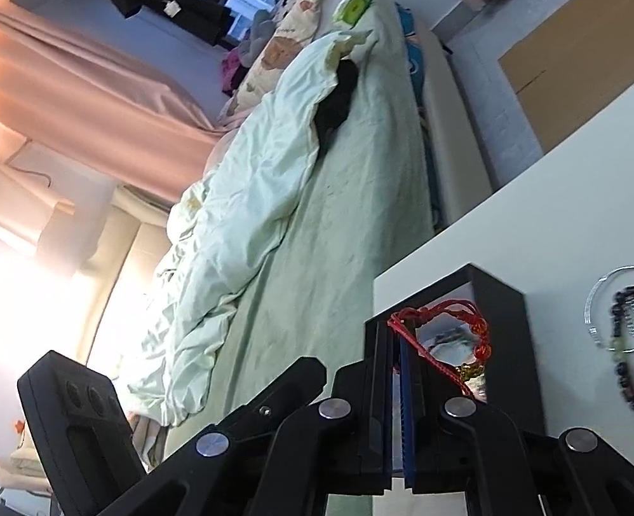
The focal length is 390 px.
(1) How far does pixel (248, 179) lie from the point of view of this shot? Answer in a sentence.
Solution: From the lens, pixel (248, 179) is about 1286 mm away.
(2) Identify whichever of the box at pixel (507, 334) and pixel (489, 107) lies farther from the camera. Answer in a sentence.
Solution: Of the box at pixel (507, 334) and pixel (489, 107), the more distant from the viewpoint is pixel (489, 107).
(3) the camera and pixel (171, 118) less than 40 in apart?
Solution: no
